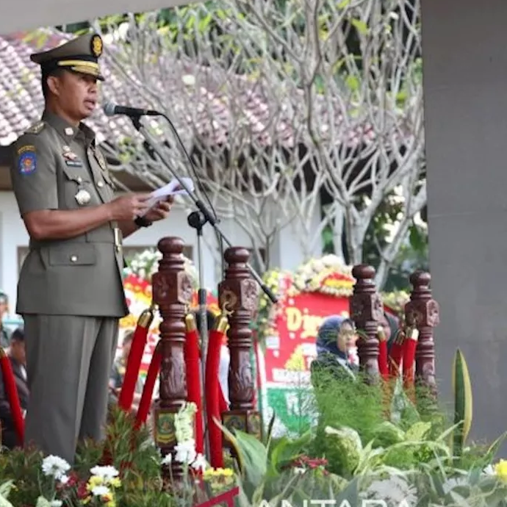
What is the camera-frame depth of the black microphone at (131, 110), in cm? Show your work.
Edge pixels: (102, 108), (162, 113)
Actual size across the view: about 18.9 cm
Size in the image = sqrt((162 - 102)^2 + (113 - 108)^2) = 60 px
Focal length: about 2990 px
Depth = focal length * actual size / size in the image = 2990 * 18.9 / 60 = 941.8 cm
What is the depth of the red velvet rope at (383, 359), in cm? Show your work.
Edge pixels: (381, 337), (384, 380)
Actual size across the view: about 16.3 cm
Size in the image = sqrt((384 - 381)^2 + (380 - 337)^2) = 43 px
Depth = focal length * actual size / size in the image = 2990 * 16.3 / 43 = 1133.4 cm
